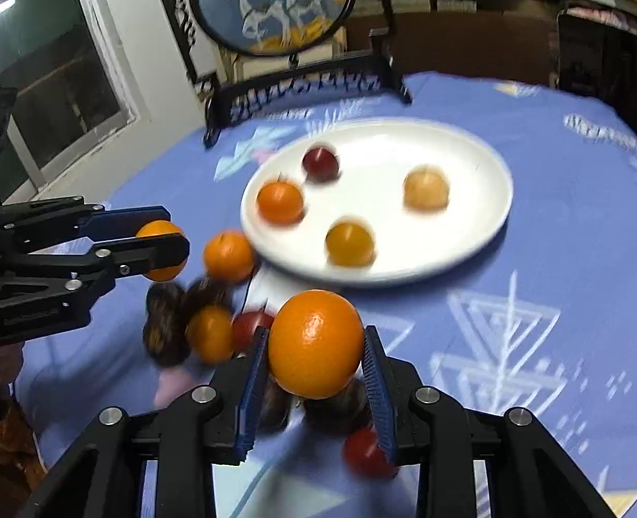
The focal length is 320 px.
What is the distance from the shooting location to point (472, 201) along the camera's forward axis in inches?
10.47

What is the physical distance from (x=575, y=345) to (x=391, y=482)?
14.6 centimetres

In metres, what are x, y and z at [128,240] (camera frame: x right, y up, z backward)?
(-0.094, 0.009, -0.137)

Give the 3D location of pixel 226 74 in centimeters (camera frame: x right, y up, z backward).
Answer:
(-49.8, 99.9, -145.8)

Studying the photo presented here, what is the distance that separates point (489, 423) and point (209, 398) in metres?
0.07

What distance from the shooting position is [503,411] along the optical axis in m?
0.14

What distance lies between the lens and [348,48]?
1.13 m

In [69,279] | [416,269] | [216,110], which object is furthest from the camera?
[216,110]

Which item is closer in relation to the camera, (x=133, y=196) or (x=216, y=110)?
(x=133, y=196)

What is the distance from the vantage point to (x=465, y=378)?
0.17m

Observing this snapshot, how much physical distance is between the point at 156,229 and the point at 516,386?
231 mm

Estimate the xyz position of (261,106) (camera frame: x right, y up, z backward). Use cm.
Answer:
(-11.4, 30.3, -57.4)

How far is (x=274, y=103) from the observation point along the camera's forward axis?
57.3cm

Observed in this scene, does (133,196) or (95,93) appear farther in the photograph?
(95,93)

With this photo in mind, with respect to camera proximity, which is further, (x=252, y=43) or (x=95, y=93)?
(x=95, y=93)

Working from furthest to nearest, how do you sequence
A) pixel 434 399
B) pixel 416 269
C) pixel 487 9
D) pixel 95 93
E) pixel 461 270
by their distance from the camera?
pixel 95 93
pixel 487 9
pixel 461 270
pixel 416 269
pixel 434 399

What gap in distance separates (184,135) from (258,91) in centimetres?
105.8

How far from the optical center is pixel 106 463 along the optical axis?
0.146 ft

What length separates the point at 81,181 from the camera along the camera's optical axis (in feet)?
3.44

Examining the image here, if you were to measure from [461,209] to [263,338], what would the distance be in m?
0.23

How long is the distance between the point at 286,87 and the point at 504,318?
21.71 inches

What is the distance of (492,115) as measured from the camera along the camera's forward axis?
0.40 metres

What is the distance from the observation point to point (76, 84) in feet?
3.14
